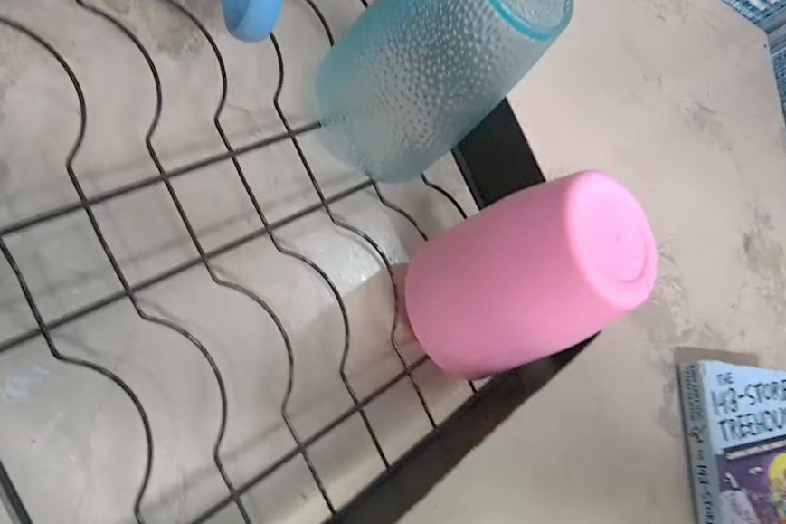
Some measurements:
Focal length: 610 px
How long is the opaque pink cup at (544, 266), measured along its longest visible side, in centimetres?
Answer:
Best guess, 12.2 cm.
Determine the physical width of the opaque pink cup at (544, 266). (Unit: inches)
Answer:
I'd put it at 2.8 in.
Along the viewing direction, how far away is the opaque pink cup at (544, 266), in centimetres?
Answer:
25.8 cm.
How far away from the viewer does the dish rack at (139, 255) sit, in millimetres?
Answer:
I'd say 261 mm.
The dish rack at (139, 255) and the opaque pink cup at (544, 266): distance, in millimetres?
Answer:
Roughly 172 mm.
